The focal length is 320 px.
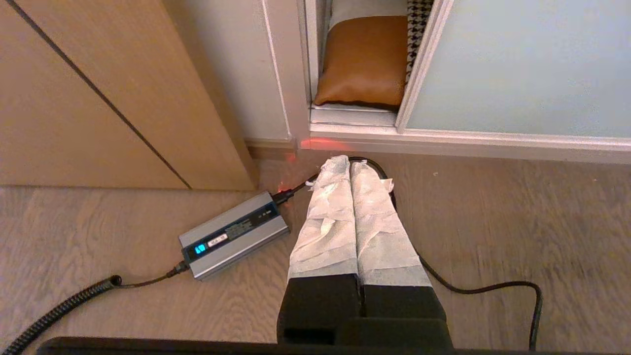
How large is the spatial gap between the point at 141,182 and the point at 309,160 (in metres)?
0.41

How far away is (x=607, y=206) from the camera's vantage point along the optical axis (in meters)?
0.76

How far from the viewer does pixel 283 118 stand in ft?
2.35

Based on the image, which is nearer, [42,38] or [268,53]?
[42,38]

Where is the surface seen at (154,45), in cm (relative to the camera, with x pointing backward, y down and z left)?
(-38.2, -16.1, 19.3)

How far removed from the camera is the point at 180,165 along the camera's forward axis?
666mm

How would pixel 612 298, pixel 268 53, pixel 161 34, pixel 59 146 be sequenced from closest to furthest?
pixel 161 34 → pixel 268 53 → pixel 59 146 → pixel 612 298

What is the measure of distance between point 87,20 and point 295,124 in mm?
446

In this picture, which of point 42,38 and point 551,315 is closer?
point 42,38

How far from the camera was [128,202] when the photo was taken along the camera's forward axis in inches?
31.48

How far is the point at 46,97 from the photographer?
0.48 m

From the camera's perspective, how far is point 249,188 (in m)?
0.77

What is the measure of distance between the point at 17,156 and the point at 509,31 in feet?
3.12

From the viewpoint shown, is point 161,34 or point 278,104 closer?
point 161,34

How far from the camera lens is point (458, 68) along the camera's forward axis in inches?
22.96

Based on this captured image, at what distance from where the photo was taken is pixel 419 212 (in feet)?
2.52

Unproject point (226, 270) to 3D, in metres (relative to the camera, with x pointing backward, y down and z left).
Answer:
(-0.721, 0.204, 0.201)

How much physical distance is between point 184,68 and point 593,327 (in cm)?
90.1

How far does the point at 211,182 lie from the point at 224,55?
304 millimetres

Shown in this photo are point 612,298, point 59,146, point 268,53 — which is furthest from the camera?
point 612,298

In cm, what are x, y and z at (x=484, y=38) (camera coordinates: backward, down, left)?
(-52.1, -23.2, -27.7)

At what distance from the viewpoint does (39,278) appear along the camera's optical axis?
72.7cm

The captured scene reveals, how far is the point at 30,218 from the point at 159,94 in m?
0.62
